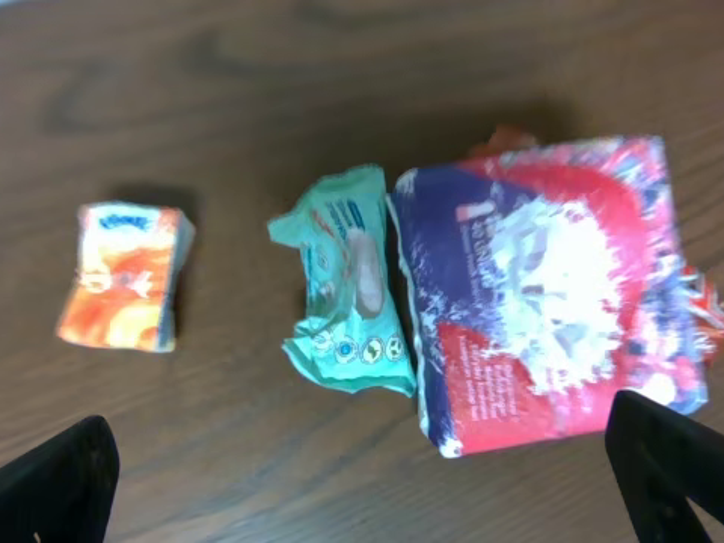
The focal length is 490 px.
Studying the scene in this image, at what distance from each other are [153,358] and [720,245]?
34.4cm

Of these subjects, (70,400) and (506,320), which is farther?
(70,400)

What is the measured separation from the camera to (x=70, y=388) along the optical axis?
264 mm

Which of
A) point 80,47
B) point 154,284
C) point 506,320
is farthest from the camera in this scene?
point 80,47

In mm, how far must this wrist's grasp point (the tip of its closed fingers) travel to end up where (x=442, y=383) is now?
135

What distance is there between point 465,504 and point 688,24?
0.344m

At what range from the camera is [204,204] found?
289mm

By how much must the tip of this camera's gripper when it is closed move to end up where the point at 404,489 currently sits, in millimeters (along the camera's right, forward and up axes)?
(26, 170, -83)

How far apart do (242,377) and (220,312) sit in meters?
0.039

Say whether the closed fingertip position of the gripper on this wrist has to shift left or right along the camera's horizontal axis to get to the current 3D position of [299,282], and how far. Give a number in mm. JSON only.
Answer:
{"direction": "left", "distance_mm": 33}

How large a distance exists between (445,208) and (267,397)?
0.461 ft

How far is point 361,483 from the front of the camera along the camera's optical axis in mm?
264

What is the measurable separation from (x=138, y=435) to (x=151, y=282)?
87 mm

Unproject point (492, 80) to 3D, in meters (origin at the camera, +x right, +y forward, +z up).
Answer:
(0.084, 0.317, 0.123)

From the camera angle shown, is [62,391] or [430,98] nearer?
[62,391]

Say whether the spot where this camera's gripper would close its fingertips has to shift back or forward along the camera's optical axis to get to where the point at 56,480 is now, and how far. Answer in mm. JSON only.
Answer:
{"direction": "back", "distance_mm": 18}

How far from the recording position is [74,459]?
82mm

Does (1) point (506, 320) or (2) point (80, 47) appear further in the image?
(2) point (80, 47)

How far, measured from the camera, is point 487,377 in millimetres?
220

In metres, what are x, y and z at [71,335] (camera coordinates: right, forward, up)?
(-0.146, 0.241, -0.032)

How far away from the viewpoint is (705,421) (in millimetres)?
283

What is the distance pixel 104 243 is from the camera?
0.246 metres

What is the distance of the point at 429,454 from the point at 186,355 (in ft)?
0.477

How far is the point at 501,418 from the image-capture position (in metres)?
0.222

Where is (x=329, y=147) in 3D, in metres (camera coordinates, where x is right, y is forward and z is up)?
(-0.020, 0.301, 0.077)

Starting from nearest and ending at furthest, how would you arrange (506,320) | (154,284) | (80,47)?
(506,320) < (154,284) < (80,47)

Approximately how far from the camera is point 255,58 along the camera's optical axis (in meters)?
0.309
